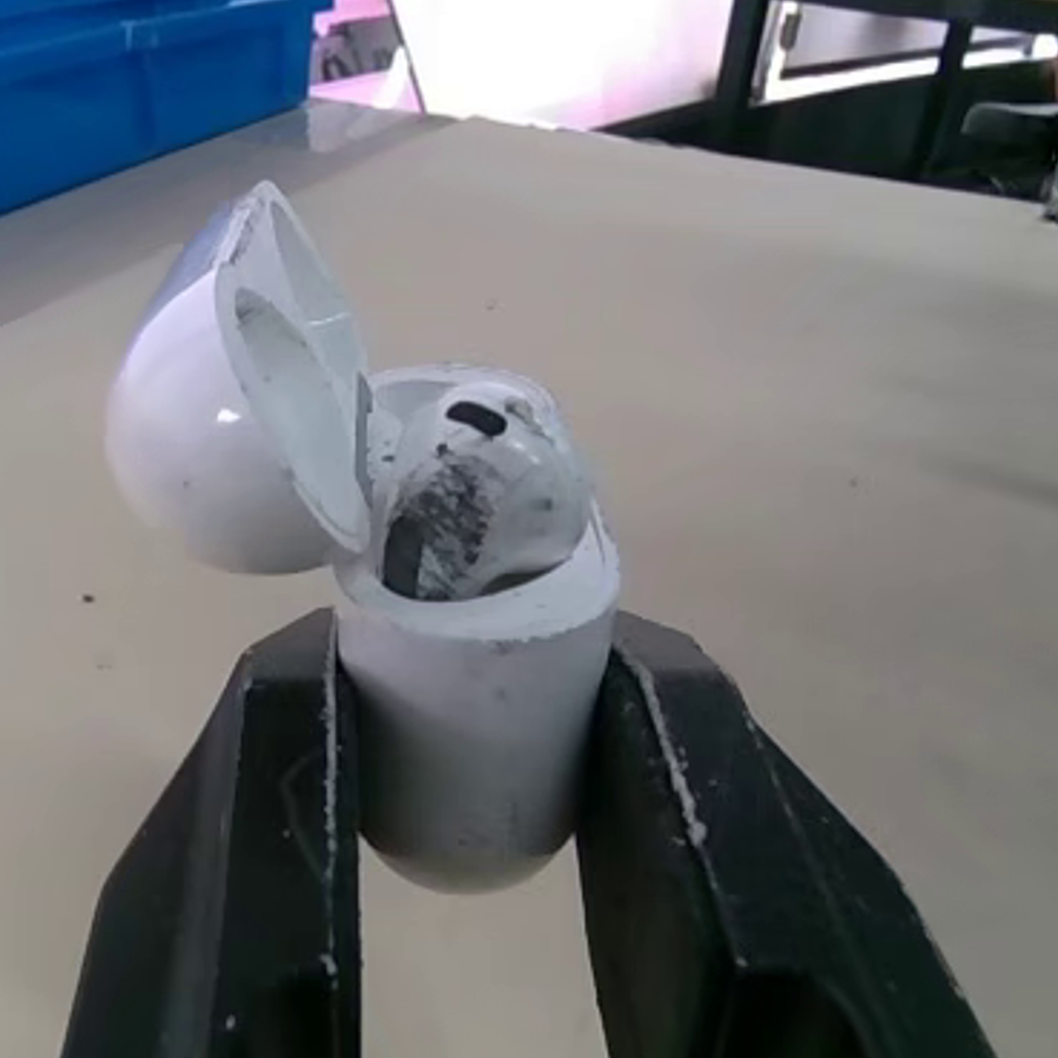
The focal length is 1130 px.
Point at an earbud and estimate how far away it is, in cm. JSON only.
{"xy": [485, 508], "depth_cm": 7.5}
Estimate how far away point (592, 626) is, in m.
0.074
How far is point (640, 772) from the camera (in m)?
0.071
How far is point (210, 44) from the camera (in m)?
0.542
